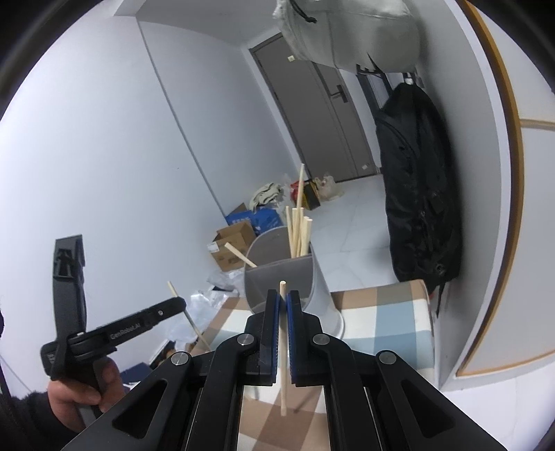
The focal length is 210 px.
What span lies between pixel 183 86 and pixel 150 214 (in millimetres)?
1031

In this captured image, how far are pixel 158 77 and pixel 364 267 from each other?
1796 mm

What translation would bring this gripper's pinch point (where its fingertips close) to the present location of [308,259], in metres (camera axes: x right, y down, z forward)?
(0.029, -0.014, 0.138)

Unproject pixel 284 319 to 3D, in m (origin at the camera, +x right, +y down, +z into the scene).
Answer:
(0.001, 0.045, 0.119)

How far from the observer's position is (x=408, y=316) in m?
0.270

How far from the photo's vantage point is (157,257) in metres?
0.986

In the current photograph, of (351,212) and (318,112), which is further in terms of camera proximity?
(318,112)

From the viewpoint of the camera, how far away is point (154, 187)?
3.280ft

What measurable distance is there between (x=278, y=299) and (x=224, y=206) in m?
1.426

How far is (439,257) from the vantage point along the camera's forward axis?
1.069 ft

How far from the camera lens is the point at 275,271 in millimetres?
291

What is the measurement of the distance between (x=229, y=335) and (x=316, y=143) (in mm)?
2294

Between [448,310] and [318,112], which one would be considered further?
[318,112]

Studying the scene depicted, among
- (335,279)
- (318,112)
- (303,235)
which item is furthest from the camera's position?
(318,112)

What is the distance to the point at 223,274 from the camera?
1226mm

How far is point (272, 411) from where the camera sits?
22.5 cm

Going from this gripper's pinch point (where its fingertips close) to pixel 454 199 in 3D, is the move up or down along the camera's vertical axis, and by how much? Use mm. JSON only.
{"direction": "up", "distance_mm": 111}

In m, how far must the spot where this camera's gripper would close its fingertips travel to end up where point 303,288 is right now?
0.165

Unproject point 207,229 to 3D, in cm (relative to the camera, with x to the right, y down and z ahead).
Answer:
(-48.5, -7.6, 130.0)

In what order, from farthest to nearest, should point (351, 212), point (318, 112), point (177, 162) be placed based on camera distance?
point (318, 112), point (351, 212), point (177, 162)

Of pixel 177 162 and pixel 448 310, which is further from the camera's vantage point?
pixel 177 162

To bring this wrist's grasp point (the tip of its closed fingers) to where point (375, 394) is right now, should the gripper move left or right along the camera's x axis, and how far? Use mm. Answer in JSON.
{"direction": "right", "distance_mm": 33}

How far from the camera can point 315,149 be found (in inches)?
89.42

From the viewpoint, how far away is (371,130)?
1869mm

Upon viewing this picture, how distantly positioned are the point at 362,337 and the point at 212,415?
0.955 feet

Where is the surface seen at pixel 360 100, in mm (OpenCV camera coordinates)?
(779, -1422, 1721)

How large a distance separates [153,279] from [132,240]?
0.231 m
